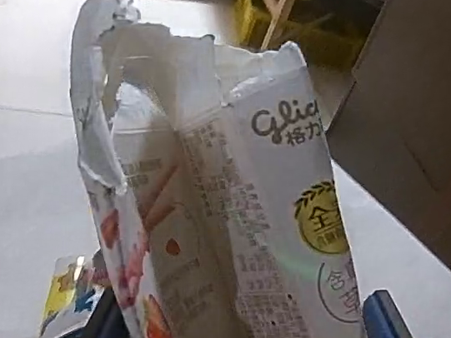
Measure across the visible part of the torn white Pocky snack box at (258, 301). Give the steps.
True span ≈ 4.4 cm
Endpoints: (129, 330), (355, 280)
Span in pixels = √((355 - 129)² + (330 - 280)²) = 231 px
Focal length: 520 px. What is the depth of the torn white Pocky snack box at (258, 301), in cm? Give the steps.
Distance = focal length · true span / span in pixels = 520 · 4.4 / 231 = 9.9 cm
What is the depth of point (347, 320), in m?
0.096
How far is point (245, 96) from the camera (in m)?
0.094
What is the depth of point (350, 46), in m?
1.723
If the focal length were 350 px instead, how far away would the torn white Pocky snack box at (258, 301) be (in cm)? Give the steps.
Distance = focal length · true span / span in pixels = 350 · 4.4 / 231 = 6.7 cm
